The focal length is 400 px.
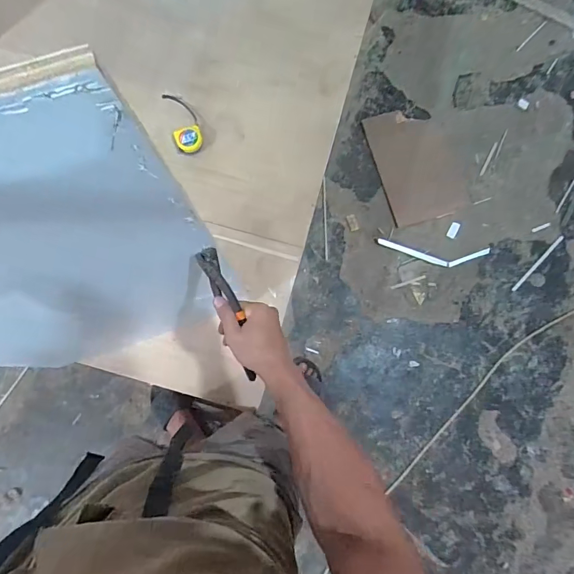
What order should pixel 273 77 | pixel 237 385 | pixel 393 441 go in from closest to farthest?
pixel 237 385
pixel 273 77
pixel 393 441

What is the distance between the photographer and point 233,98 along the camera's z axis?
1115 mm

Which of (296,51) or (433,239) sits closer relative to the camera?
(296,51)

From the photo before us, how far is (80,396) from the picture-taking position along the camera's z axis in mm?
1331

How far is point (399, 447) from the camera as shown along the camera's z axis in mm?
1294

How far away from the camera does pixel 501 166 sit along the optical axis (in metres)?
1.450

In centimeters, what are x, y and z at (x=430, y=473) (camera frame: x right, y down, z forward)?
(45.9, 59.9, 129.2)

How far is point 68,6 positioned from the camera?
1.056m

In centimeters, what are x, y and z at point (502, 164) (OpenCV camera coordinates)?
(77.7, -43.9, 145.0)

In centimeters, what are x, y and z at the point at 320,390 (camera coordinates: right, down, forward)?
(11.1, 33.7, 131.2)

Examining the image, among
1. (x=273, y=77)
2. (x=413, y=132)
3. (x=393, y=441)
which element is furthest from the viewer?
(x=413, y=132)

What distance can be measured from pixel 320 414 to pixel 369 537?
14.0 cm

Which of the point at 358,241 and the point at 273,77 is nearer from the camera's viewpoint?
the point at 273,77

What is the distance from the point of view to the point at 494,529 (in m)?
1.268

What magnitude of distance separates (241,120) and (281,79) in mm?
181

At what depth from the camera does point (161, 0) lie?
1.120m

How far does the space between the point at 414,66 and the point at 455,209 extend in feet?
1.874

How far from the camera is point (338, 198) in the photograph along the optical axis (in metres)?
1.429

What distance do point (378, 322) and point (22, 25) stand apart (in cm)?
130.5

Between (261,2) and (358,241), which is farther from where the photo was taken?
(358,241)

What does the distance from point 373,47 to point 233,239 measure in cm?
103.0

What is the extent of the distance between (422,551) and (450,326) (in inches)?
28.08

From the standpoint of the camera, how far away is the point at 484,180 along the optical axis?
1.436m
